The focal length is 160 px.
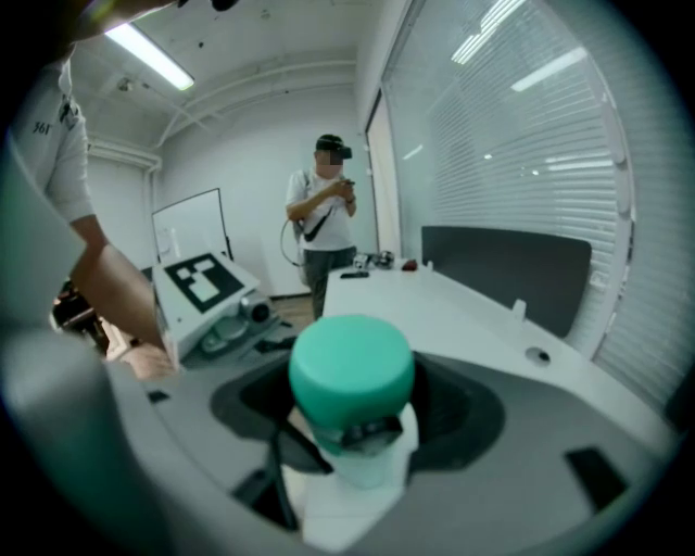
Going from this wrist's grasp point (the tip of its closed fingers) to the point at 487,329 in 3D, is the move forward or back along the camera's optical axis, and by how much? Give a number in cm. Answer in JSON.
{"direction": "forward", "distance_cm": 24.8}

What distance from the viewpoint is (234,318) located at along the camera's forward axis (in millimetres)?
116

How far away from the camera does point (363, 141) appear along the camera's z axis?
1.93m

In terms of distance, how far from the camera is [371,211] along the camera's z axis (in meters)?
2.21

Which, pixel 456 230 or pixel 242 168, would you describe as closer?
pixel 456 230

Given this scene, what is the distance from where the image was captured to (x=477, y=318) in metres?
0.41

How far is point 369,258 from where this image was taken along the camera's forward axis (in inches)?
42.38

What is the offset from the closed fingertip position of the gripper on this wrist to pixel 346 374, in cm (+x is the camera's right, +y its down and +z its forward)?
(0.6, -1.3, -4.9)

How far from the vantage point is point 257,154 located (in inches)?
79.24

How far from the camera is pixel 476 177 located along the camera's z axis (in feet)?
1.57

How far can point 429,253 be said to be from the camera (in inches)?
34.65

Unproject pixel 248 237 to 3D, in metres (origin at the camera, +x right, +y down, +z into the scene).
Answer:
(-1.662, -0.574, 2.357)

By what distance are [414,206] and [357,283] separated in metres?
0.68

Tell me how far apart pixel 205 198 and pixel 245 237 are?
0.95 meters

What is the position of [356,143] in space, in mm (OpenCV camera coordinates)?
(86, -1816, 1943)

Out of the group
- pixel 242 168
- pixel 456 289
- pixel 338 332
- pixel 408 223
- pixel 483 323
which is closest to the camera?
pixel 338 332

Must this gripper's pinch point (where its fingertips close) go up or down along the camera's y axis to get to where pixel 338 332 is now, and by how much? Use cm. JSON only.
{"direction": "up", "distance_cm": 2.4}

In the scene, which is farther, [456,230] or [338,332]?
[456,230]

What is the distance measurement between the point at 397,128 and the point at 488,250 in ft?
3.80

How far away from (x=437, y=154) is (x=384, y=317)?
832 mm

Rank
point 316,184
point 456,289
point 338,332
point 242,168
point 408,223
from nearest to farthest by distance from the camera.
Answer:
point 338,332 < point 456,289 < point 316,184 < point 408,223 < point 242,168

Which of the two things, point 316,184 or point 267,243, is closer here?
point 316,184

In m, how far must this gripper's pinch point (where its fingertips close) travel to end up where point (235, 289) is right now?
0.10

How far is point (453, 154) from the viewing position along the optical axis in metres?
0.56

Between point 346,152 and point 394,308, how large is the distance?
921mm

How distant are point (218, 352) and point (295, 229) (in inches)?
47.48

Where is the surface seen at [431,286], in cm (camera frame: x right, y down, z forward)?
(36.6, 6.1, 68.9)
